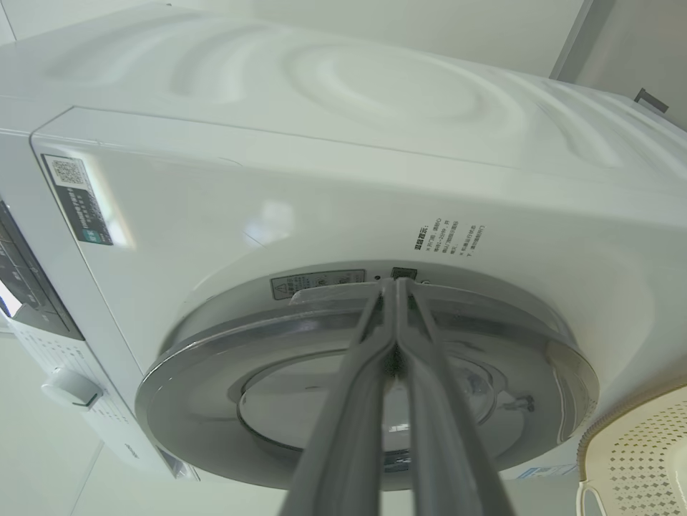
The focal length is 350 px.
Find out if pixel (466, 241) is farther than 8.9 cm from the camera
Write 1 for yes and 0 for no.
1

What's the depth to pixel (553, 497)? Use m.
Estimated at 0.614 m.

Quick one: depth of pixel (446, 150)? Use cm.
21.5 cm or so.

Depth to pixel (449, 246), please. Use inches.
The depth is 8.3 in.

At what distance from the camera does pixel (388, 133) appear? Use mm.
Somewhere near 219 mm.

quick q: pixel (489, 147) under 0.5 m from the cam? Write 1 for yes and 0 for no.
1

